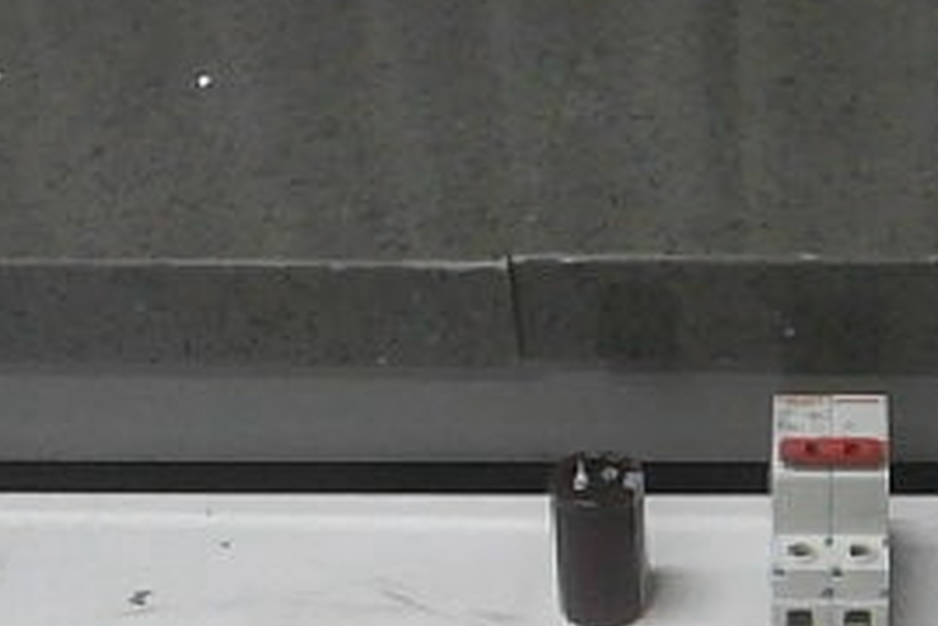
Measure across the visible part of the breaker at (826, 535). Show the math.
Real span ≈ 3.5 cm
Opposite edges: (771, 535), (887, 535)
Span in the image = 887 - 771 = 116 px
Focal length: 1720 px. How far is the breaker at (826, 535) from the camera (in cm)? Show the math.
Depth = focal length × real span / span in the image = 1720 × 3.5 / 116 = 51.9 cm
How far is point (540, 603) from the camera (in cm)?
56.7
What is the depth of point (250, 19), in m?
0.747
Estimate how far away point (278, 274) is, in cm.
56.4
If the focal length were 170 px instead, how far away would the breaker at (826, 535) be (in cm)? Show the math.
Depth = focal length × real span / span in the image = 170 × 3.5 / 116 = 5.1 cm
